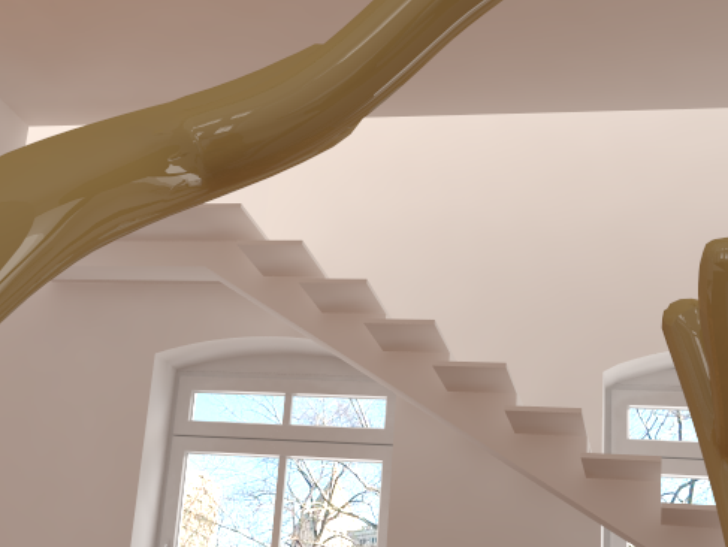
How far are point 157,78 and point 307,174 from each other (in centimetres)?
170

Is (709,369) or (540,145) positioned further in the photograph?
(540,145)

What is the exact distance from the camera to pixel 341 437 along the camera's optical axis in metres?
6.97

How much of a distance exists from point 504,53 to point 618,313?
6.18ft

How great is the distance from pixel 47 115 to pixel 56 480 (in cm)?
200

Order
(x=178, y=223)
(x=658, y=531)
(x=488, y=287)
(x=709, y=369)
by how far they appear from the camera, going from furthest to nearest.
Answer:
(x=488, y=287)
(x=178, y=223)
(x=658, y=531)
(x=709, y=369)

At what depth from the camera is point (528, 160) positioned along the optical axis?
689 cm

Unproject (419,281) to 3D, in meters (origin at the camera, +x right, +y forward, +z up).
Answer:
(0.28, 6.80, -0.04)

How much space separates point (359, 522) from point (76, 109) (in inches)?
149

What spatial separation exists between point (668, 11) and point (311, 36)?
52.1 inches

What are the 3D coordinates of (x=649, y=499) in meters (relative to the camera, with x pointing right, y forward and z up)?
(1.16, 5.59, -0.93)

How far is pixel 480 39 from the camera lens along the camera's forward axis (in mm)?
5052

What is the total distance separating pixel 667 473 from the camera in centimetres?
659

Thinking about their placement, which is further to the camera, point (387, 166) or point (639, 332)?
point (387, 166)

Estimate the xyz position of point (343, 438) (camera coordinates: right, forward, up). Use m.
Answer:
(-0.11, 6.96, -0.86)

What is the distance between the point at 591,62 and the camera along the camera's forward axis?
203 inches

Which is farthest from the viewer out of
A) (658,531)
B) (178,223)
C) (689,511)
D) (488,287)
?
(488,287)

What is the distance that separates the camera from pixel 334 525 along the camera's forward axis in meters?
8.63

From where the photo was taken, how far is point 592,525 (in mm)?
6261

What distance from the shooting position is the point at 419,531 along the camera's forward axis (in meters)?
6.40

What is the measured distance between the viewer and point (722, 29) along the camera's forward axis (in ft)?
16.0

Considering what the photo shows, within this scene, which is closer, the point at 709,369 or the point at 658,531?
the point at 709,369

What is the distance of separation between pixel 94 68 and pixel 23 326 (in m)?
2.17
